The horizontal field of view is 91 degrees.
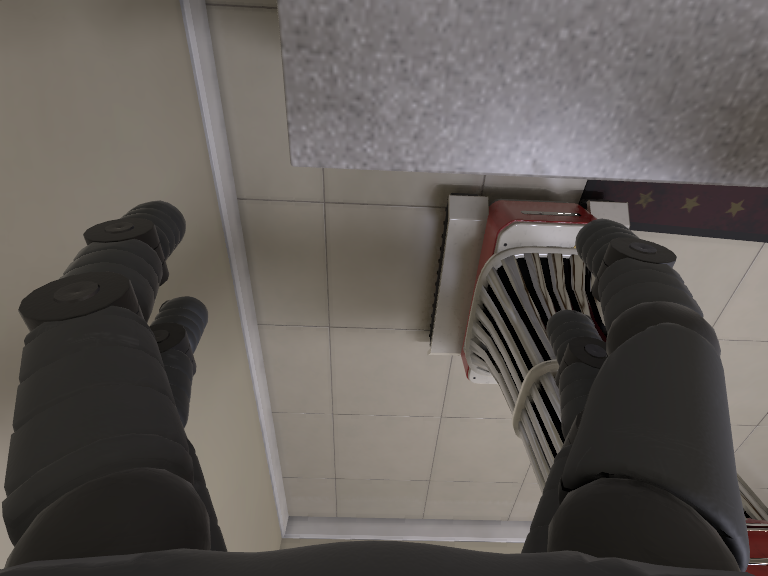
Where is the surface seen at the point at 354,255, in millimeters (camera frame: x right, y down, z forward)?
(-93, -102, 1186)

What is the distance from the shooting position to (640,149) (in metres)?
0.294

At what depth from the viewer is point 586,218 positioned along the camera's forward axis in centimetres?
91.3

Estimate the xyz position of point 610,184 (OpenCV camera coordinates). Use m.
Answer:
(0.641, -0.293, 1.065)

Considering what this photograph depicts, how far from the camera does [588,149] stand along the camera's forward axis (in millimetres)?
294

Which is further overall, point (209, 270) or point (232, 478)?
point (232, 478)

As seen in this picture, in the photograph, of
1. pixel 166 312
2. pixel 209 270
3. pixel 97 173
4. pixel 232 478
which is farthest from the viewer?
pixel 232 478

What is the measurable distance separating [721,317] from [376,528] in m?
1.777

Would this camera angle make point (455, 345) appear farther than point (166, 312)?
Yes

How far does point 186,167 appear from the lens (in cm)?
82.4

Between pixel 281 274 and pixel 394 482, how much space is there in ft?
3.979

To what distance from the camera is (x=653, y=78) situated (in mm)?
269

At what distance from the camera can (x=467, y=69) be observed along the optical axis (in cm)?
26.6

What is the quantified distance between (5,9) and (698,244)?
62.88 inches

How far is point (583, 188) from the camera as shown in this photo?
3.534 feet

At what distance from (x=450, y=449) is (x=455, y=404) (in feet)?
0.954

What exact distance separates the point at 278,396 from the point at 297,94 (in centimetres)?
141.2

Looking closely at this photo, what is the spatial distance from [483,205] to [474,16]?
30.42 inches

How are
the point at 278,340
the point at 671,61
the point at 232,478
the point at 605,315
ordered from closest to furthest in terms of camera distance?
the point at 605,315 → the point at 671,61 → the point at 232,478 → the point at 278,340

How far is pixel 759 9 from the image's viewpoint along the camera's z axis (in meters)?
0.248

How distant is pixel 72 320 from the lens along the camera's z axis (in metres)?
0.064

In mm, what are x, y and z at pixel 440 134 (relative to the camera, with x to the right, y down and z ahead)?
(43, -117, 288)

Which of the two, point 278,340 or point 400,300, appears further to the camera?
point 278,340
